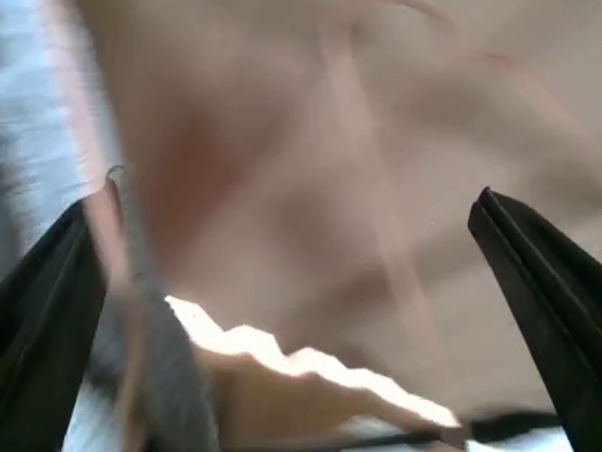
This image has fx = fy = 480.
Q: Figure out whether the spot at pixel x=447, y=66 or the spot at pixel x=423, y=160 is nearer the camera.
A: The spot at pixel x=447, y=66
Q: Guess how far the spot at pixel x=404, y=78 is from the lens. Measure in metres.
A: 0.391 metres
Q: Has the spot at pixel x=510, y=163 got more than 0.2 metres of space between it and the camera?
A: Yes
Q: For this image, determine the depth of the spot at pixel x=400, y=57. Measure in metres.
A: 0.375 metres
Q: Guess how far the spot at pixel x=522, y=52 is from the lens. Measure in metres.
A: 0.364 metres
Q: Find the distance between the spot at pixel x=468, y=81 and the camera. Measure in metres.
A: 0.391 metres
Q: I need the actual distance from the spot at pixel x=447, y=66 to the spot at pixel x=423, y=160, not the on-screen one. Measure in metres.
A: 0.112 metres
